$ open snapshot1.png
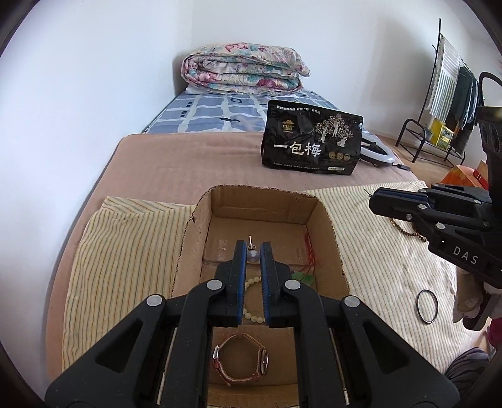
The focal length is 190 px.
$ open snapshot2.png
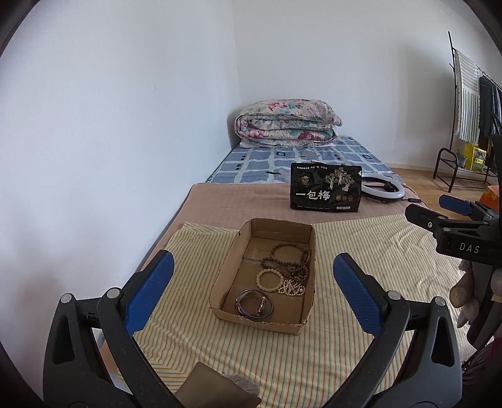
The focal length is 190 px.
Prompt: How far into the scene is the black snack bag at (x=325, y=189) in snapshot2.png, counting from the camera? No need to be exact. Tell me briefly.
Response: Looks like 23 inches.

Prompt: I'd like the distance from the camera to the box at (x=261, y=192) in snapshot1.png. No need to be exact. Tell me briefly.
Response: About 11 inches from the camera.

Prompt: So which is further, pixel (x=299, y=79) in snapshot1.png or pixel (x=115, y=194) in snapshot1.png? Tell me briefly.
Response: The farther one is pixel (x=299, y=79) in snapshot1.png.

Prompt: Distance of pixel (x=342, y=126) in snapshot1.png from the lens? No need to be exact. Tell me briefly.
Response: 15 inches, roughly.

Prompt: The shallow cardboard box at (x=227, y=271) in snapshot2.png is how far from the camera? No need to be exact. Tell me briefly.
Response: That's 15 inches.

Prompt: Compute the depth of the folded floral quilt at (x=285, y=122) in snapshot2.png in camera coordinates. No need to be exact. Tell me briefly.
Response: It's 48 inches away.

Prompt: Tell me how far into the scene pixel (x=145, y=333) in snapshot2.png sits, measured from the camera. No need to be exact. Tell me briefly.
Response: I'd estimate 11 inches.

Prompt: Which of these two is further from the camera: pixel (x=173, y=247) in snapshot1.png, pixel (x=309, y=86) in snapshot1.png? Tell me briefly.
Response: It's pixel (x=309, y=86) in snapshot1.png.

